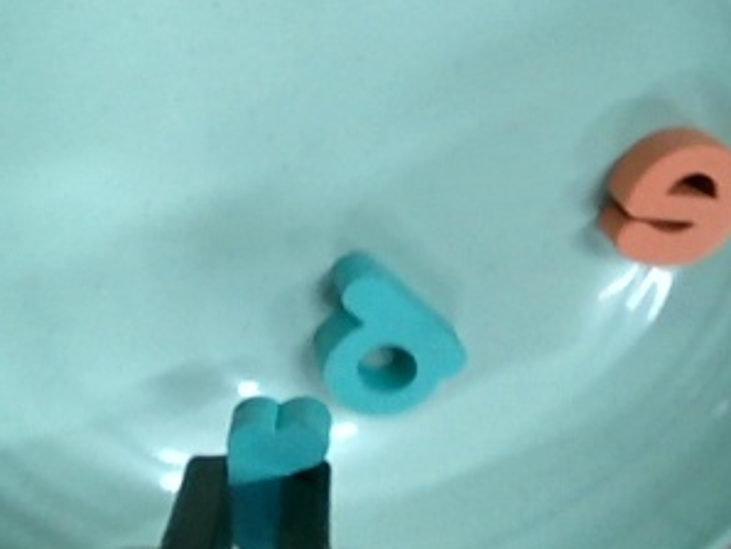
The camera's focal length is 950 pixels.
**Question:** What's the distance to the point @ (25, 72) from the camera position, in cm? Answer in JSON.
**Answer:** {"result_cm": 14.1}

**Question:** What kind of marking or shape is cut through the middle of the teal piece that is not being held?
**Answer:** A round hole

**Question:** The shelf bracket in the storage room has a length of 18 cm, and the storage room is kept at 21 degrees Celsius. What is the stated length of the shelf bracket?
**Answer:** 18 cm

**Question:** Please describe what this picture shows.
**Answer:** A dark gripper holds a small teal piece near a teal letter-shaped piece and an orange letter-shaped piece, all over a glossy, pale blue-green surface.

